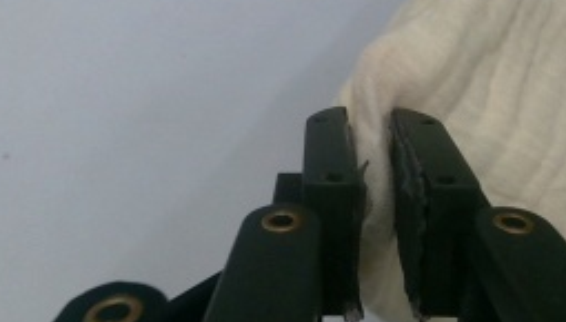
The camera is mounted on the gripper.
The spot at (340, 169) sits 8.8 centimeters from the camera.
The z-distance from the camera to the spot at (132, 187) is 21.9 centimeters.
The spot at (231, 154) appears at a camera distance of 22.1 centimeters.
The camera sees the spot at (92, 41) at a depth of 26.4 centimeters.
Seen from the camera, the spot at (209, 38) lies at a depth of 25.6 centimeters.
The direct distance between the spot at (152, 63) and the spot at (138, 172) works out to 6.2 centimeters.
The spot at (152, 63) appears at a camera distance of 25.2 centimeters.
